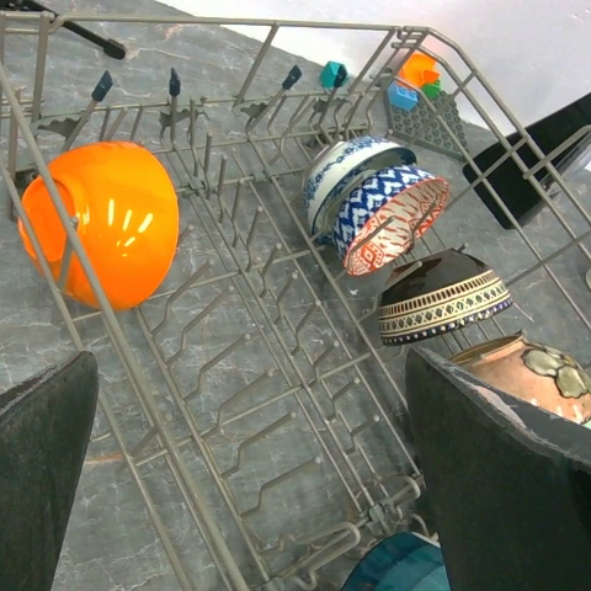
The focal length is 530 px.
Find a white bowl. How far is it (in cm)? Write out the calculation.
Location: (361, 154)
Edges: (307, 214), (387, 140)
Apparent size = sqrt((387 - 307)^2 + (214 - 140)^2) = 109 px
True size: about 9.3 cm
Distance = focal length * true size / apparent size = 530 * 9.3 / 109 = 45.2 cm
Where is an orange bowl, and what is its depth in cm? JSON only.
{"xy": [111, 179], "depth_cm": 32.8}
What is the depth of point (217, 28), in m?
0.66
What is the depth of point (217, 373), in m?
0.44
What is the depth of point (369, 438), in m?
0.47
